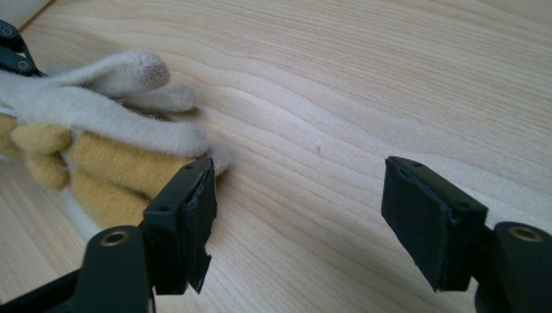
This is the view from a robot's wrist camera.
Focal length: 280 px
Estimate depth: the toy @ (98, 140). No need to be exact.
about 6 in

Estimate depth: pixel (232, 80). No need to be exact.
about 8 in

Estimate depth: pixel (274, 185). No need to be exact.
about 6 in

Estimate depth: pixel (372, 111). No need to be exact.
about 6 in

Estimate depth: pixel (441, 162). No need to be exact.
about 5 in

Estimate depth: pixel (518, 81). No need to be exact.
about 6 in

